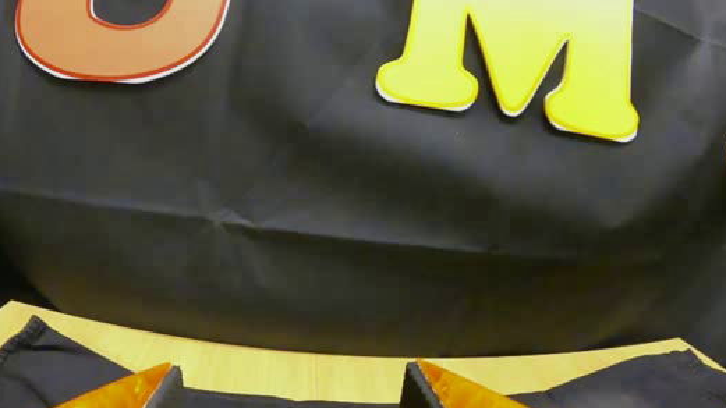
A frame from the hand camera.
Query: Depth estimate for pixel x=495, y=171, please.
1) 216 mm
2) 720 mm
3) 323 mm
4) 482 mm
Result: 4
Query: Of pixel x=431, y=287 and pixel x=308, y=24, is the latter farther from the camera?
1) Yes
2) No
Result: 2
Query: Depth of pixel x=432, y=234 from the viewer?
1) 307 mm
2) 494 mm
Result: 2
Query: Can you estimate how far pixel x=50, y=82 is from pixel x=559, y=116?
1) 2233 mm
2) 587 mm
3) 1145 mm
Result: 2
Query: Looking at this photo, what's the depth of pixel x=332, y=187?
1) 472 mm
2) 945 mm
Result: 1
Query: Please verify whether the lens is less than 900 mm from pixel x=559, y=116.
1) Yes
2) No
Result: 1
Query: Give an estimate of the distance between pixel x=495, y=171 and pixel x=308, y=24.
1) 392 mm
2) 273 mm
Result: 2
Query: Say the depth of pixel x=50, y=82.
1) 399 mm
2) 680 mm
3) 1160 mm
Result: 1
